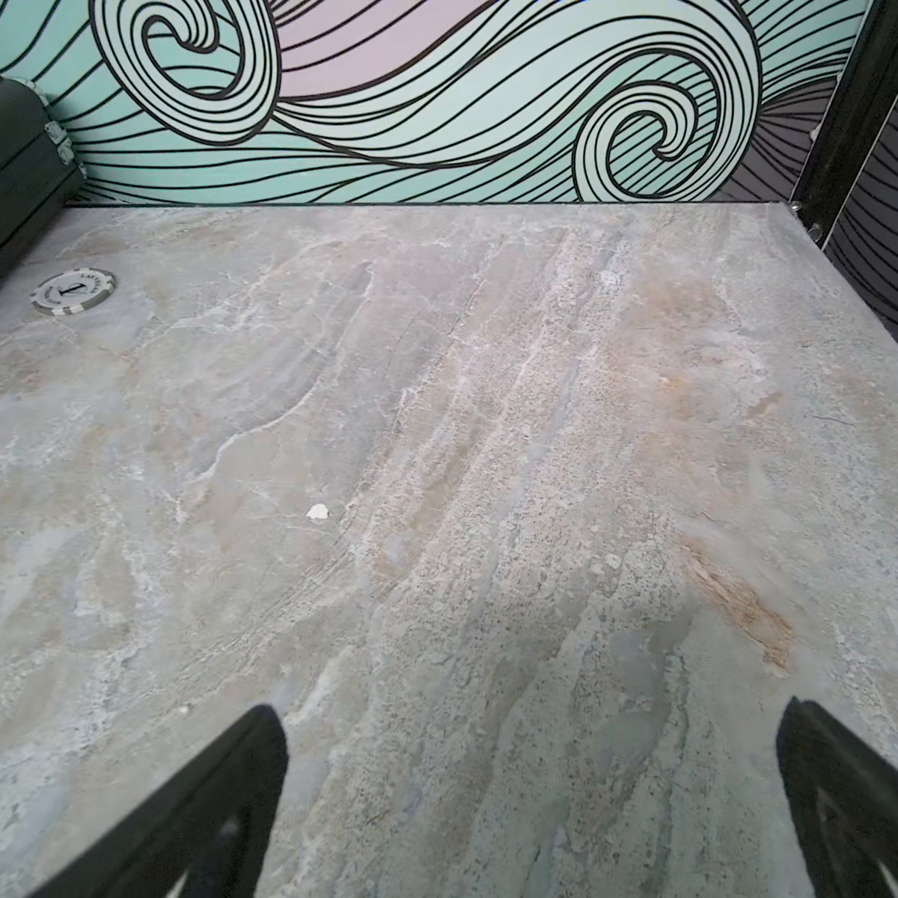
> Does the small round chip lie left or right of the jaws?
Left.
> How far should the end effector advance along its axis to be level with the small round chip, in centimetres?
23.6 cm.
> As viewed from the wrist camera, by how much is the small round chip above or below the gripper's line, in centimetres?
3.2 cm up.
